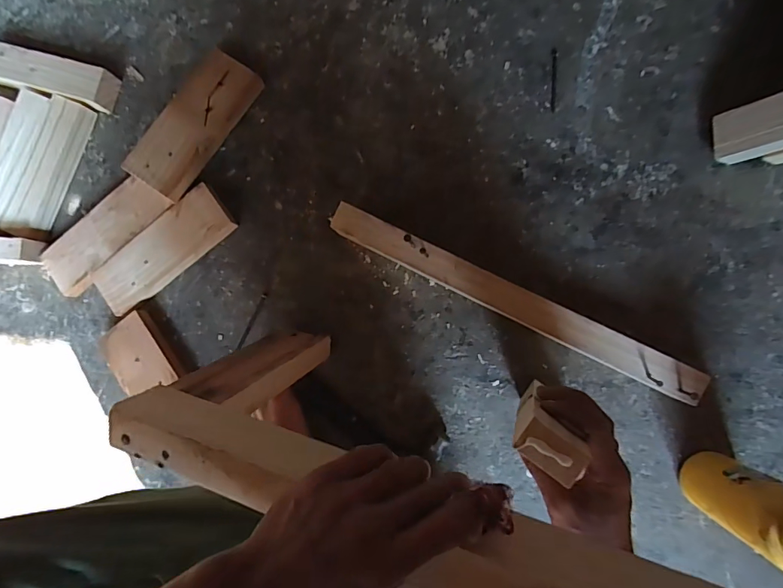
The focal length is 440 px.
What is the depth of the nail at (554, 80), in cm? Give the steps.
Opposite edges: (554, 47), (553, 112)
Real size: about 8.0 cm
Size in pixels = sqrt((554 - 553)^2 + (112 - 47)^2) = 65 px
Distance = focal length * real size / size in pixels = 440 * 8.0 / 65 = 54.2 cm
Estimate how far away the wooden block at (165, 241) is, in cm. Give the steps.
Opposite edges: (103, 298), (220, 204)
Real size: about 19.9 cm
Size in pixels = sqrt((220 - 103)^2 + (298 - 204)^2) = 150 px
Distance = focal length * real size / size in pixels = 440 * 19.9 / 150 = 58.4 cm
